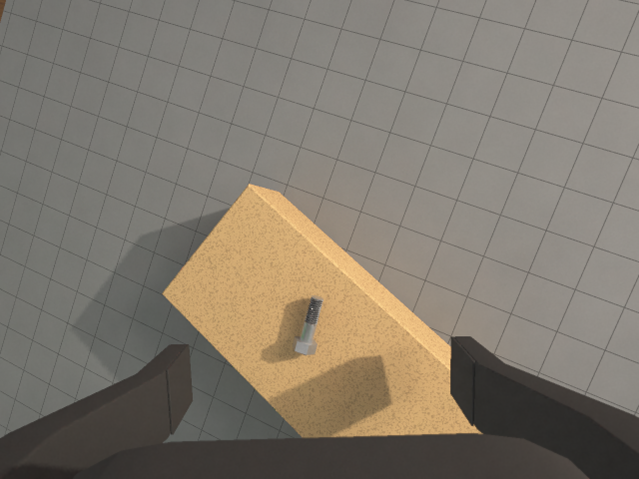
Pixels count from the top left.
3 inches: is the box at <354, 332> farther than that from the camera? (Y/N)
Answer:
Y
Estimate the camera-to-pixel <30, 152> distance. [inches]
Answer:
about 10.8 inches
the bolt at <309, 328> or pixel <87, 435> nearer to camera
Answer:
pixel <87, 435>
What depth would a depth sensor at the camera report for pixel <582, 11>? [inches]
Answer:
about 7.7 inches
